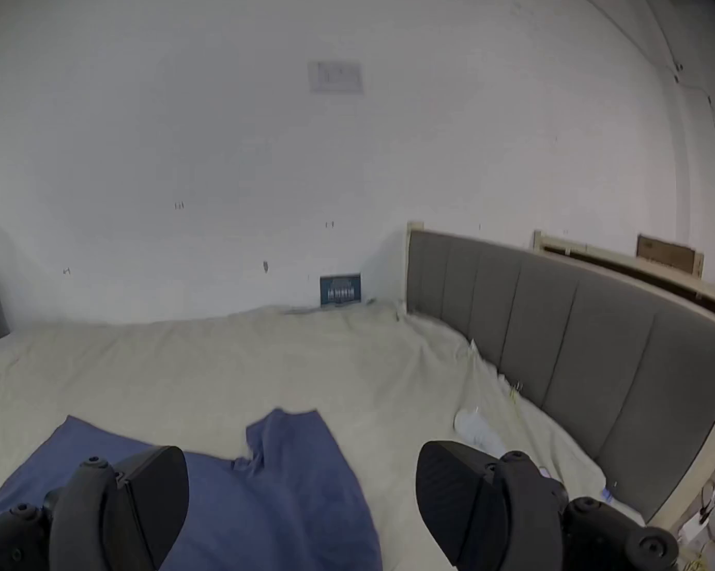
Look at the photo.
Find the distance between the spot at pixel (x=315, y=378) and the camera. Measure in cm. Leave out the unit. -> 64.3
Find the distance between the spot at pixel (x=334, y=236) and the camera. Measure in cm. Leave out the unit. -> 120.4
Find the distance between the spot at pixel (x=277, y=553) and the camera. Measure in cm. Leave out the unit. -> 24.4
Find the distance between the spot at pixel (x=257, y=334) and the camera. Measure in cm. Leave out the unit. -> 89.0
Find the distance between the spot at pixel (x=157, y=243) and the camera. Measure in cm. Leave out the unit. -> 100.8
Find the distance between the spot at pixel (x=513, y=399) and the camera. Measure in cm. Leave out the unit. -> 52.6
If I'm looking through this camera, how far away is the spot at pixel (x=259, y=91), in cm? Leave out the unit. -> 98.4
